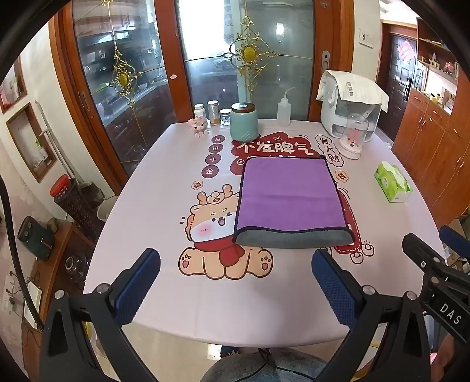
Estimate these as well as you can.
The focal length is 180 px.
In reality, the teal jar is 4.0 inches wide.
In this image, the depth of the table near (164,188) is roughly 21.5 inches.
